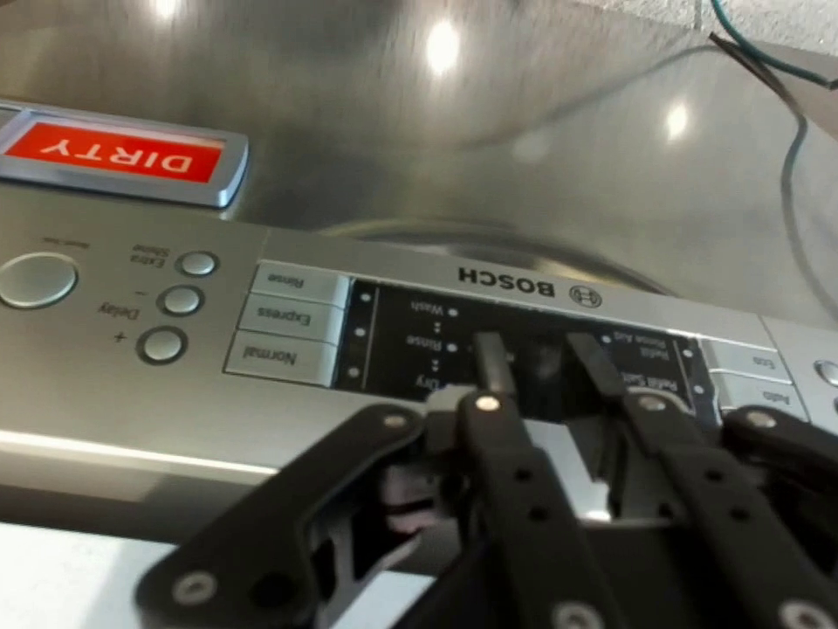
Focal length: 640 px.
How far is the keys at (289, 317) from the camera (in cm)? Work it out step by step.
True span ≈ 2.8 cm
Edge pixels: (244, 310), (339, 326)
Span in the image = √((339 − 244)² + (326 − 310)²) = 96 px
Distance = focal length × true span ÷ span in the image = 640 × 2.8 ÷ 96 = 18.7 cm
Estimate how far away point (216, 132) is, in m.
0.27
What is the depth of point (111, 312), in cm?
18.1
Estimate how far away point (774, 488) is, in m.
0.12
